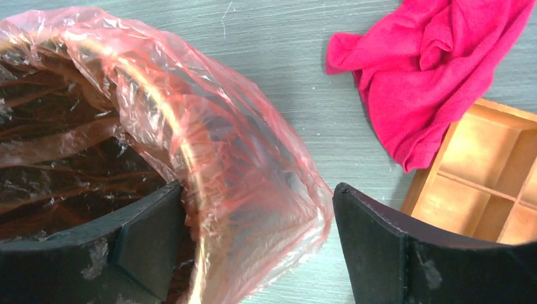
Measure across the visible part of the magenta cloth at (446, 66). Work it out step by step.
Actual span ~ 14.1 cm
Endpoints: (383, 19), (482, 94)
Apparent span = sqrt((482 - 383)**2 + (94 - 19)**2) = 124 px
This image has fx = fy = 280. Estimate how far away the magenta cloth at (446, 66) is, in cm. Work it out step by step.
Distance from the camera = focal length * actual span / apparent span = 280 * 14.1 / 124 = 31.8 cm
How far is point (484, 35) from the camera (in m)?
0.28
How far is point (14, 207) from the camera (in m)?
0.22
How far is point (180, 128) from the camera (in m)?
0.13
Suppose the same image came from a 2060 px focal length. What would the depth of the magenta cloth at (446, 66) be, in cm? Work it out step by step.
Distance from the camera = focal length * actual span / apparent span = 2060 * 14.1 / 124 = 234.2 cm
